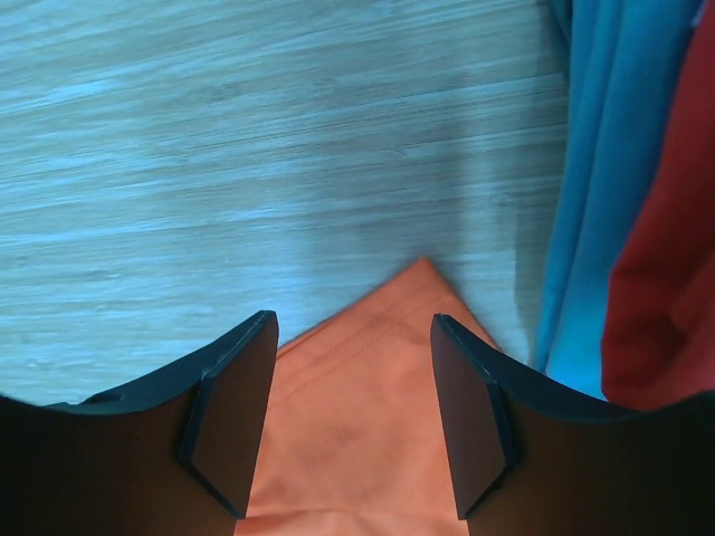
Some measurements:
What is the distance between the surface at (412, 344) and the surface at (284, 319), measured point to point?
6.0 cm
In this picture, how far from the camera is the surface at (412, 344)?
19.0 cm
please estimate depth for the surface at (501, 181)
16.4 cm
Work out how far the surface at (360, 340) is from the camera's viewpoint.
19.6 cm
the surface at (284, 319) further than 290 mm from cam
no
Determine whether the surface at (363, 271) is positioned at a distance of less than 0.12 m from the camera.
no
